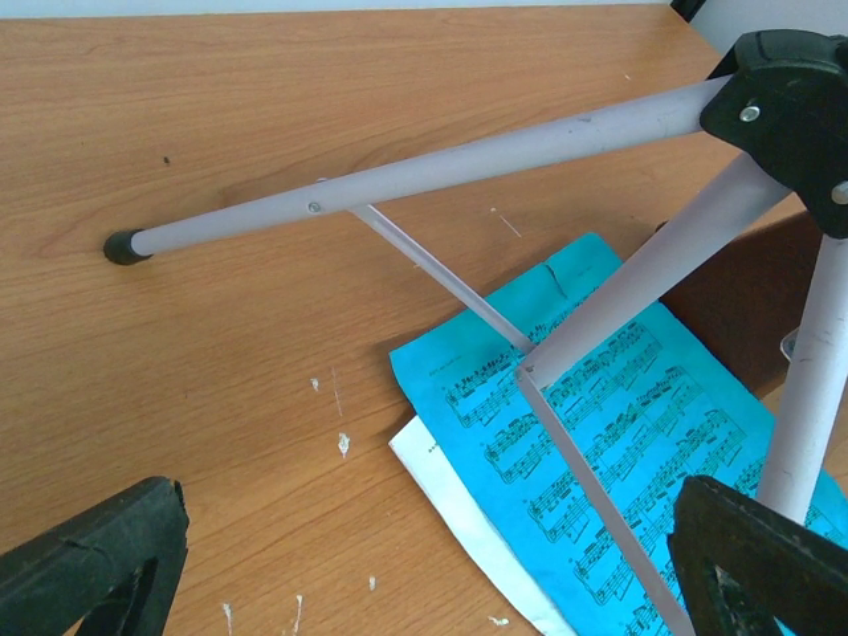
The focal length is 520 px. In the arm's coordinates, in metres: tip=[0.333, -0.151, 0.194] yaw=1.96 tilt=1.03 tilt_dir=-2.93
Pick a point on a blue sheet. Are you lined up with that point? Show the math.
Blue sheet: at (652, 410)
Going straight down, the gripper lands at: (314, 595)
Gap right in the picture: about 0.214 m
Gap up in the picture: about 0.118 m
Picture right, in the arm's axes = (cos(yaw), sin(yaw)) = (cos(1.96), sin(1.96)) = (-0.379, 0.925)
Picture up, in the arm's axes = (-sin(yaw), cos(yaw)) = (-0.925, -0.379)
Move = gap right * picture right + gap up * picture up = 0.214 * (-0.379, 0.925) + 0.118 * (-0.925, -0.379) = (-0.190, 0.153) m
New position = tip + move = (0.333, -0.151) + (-0.190, 0.153) = (0.143, 0.002) m
Length of the move = sqrt((-0.190)^2 + 0.153^2) = 0.244 m
Lined up (within 0.02 m)? 0.244 >= 0.02, so no
